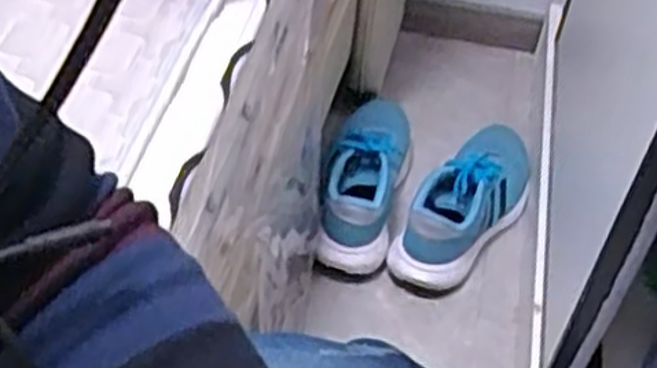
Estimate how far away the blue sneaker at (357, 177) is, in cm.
123.9
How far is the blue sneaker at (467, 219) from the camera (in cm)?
122.5
